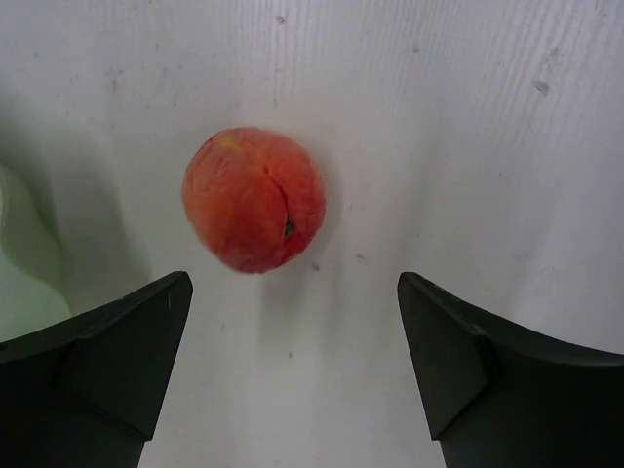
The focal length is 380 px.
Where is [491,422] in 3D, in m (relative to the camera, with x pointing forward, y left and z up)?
(0.073, -0.036, -0.036)

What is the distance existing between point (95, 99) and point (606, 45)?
0.805 ft

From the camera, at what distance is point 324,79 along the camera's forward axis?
182mm

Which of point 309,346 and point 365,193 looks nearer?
point 365,193

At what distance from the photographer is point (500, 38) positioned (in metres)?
0.166

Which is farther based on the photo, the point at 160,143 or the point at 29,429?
the point at 160,143

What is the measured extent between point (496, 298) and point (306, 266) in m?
0.111

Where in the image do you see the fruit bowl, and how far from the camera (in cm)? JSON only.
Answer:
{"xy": [19, 283], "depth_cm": 17.1}

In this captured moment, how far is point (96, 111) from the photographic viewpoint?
0.204 m

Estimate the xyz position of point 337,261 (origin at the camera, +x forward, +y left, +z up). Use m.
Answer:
(0.221, -0.019, -0.013)

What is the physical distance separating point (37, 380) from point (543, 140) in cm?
21.1

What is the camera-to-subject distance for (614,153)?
0.179 metres

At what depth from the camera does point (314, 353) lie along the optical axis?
251mm

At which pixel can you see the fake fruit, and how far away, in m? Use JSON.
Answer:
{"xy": [254, 200], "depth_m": 0.147}

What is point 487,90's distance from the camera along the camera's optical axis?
0.574 feet

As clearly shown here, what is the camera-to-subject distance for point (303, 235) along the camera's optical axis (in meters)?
0.169

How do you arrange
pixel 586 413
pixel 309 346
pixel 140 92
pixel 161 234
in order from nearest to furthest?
1. pixel 586 413
2. pixel 140 92
3. pixel 161 234
4. pixel 309 346

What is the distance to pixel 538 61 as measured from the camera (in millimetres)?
168

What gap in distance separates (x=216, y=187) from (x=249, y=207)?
0.60 inches
